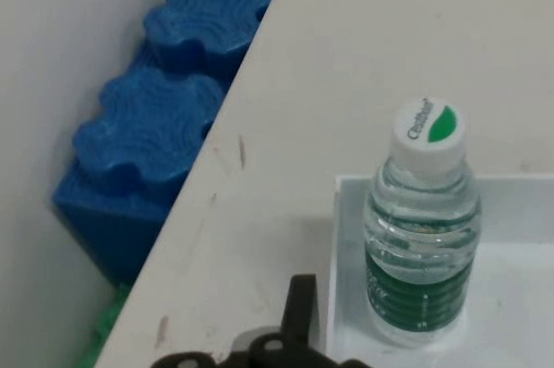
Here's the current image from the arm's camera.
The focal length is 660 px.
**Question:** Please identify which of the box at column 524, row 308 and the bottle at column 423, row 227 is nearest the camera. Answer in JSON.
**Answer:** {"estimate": "bottle"}

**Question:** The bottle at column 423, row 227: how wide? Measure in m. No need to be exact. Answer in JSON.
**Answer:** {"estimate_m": 0.06}

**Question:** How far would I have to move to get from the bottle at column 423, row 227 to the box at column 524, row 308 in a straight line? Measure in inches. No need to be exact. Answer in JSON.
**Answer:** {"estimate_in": 6}

